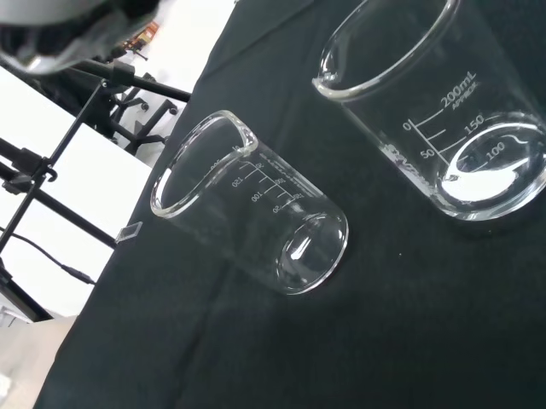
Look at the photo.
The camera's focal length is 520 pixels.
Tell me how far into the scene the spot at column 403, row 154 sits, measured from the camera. about 21.9 cm
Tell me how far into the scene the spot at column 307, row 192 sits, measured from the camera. about 31.2 cm
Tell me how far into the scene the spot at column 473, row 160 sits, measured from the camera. about 21.3 cm
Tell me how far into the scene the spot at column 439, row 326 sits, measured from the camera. about 22.5 cm
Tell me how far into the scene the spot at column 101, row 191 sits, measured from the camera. about 203.7 cm
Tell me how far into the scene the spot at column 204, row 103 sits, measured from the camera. about 62.5 cm
